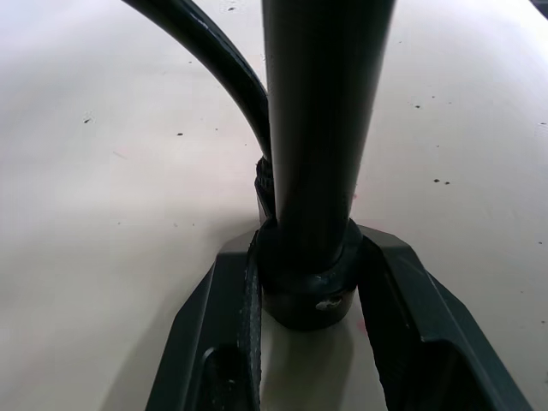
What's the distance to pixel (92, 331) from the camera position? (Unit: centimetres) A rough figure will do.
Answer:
Approximately 9 centimetres.
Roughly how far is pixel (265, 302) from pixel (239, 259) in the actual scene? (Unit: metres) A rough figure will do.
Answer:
0.02 metres
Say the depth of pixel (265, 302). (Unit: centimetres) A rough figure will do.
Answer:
Depth: 9 centimetres.
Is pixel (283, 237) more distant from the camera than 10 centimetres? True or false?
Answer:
false
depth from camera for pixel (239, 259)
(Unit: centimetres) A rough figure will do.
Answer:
I'd estimate 7 centimetres.
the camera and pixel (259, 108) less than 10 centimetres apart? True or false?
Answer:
true
